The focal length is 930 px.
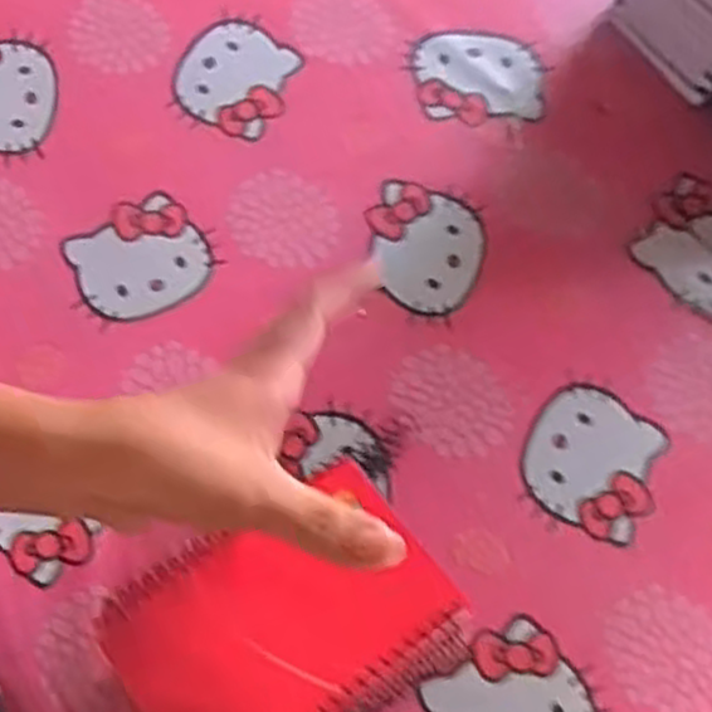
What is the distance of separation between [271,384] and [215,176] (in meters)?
0.258

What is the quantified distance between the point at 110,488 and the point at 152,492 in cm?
1.6

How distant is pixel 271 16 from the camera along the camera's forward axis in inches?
24.76

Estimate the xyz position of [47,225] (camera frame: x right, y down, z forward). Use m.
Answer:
(-0.184, -0.077, 0.545)

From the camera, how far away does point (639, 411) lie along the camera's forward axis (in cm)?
54.6

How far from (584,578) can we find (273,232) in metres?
0.262

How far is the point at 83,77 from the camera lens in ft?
1.980

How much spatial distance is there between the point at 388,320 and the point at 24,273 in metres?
0.212

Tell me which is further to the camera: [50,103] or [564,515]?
[50,103]

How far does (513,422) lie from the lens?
0.533 metres

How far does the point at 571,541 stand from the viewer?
19.94 inches

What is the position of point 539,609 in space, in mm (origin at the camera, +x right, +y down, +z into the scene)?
(93, 132, 488)

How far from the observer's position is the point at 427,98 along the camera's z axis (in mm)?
615

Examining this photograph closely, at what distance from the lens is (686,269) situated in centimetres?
58.6

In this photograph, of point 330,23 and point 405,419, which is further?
point 330,23

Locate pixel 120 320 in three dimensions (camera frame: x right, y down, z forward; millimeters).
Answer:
(-136, -20, 529)

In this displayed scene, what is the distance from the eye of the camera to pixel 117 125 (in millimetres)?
582

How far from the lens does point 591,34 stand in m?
0.652

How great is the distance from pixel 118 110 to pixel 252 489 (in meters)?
0.353

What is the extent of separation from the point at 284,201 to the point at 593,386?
210 mm
